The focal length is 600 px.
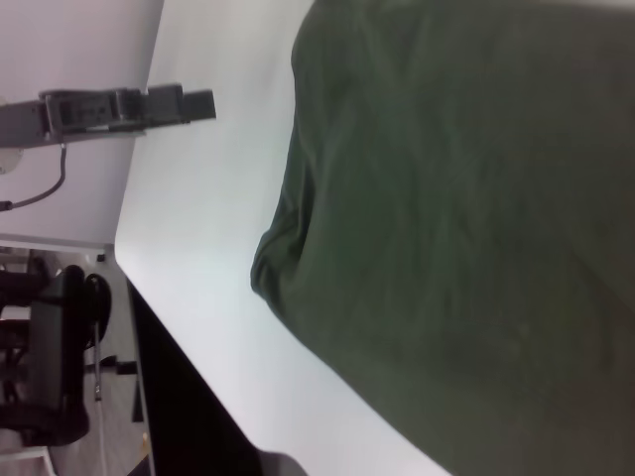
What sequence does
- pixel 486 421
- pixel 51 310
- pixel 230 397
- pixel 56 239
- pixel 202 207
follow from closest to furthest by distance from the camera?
pixel 486 421 < pixel 230 397 < pixel 202 207 < pixel 56 239 < pixel 51 310

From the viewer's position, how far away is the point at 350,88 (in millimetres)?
360

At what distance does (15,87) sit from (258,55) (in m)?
0.35

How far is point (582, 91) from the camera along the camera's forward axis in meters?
0.26

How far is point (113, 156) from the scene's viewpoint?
773 millimetres

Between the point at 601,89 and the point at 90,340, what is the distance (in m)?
2.30

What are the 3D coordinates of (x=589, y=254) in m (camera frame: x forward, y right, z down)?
(0.249, 0.109, 0.006)

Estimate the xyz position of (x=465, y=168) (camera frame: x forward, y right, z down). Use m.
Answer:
(0.301, 0.071, -0.036)

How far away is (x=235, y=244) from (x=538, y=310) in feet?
0.97

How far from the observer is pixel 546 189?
0.27 metres

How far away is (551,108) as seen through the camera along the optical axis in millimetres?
268

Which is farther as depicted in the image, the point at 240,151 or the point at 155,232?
the point at 155,232

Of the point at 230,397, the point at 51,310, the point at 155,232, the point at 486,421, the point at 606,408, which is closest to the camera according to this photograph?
the point at 606,408

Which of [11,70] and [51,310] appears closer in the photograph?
[11,70]

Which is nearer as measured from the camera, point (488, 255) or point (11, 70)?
point (488, 255)

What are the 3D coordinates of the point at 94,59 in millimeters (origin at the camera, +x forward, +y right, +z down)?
(724, -273, -216)

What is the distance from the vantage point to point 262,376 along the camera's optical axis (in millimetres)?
451

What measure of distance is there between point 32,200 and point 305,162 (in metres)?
0.48

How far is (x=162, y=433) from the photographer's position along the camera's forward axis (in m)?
0.66

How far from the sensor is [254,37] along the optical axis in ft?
1.70

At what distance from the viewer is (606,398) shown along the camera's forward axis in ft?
0.79

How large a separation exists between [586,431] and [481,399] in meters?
0.05

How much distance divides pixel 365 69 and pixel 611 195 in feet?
0.55
